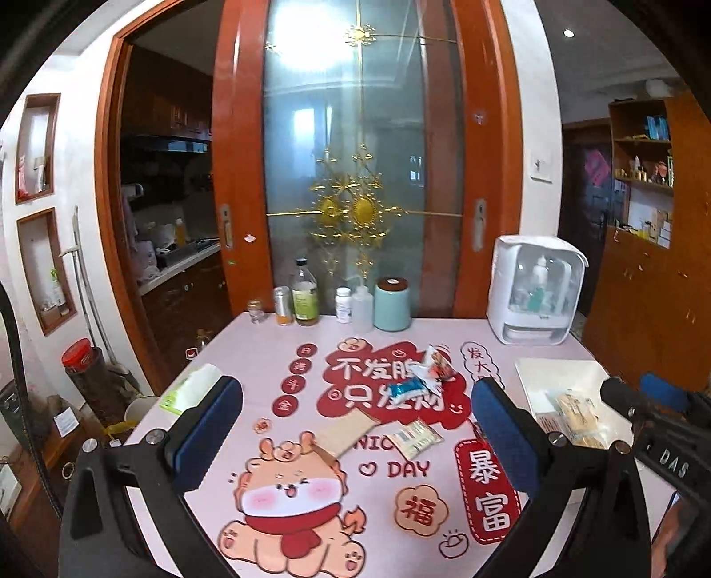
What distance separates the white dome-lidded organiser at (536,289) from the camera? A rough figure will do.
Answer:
The distance between the camera and the white dome-lidded organiser at (536,289) comes out to 63 cm.
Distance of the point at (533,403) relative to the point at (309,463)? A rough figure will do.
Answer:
The actual distance between the point at (309,463) and the point at (533,403) is close to 47 cm.
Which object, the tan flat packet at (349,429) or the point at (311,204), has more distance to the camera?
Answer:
Between the tan flat packet at (349,429) and the point at (311,204), the greater distance from the camera belongs to the point at (311,204).
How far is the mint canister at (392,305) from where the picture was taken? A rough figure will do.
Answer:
The depth at the mint canister at (392,305) is 74 cm.
